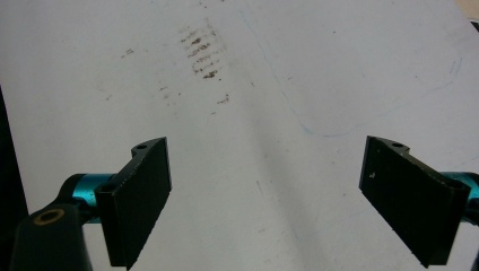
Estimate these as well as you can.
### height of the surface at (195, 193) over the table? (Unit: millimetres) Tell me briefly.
It's 0 mm up.

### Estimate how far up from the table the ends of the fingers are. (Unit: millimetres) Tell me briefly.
The drop is 135 mm.

